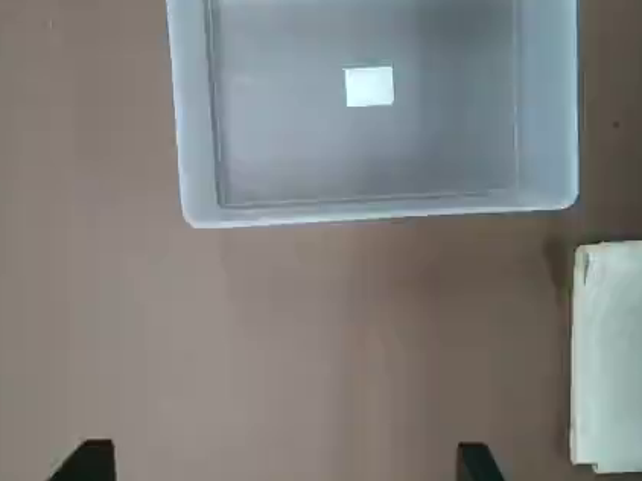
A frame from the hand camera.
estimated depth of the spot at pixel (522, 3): 22.4 in
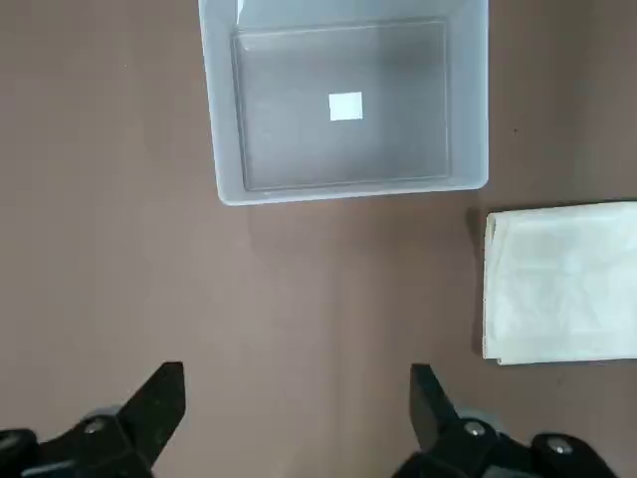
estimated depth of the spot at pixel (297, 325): 23.3 in
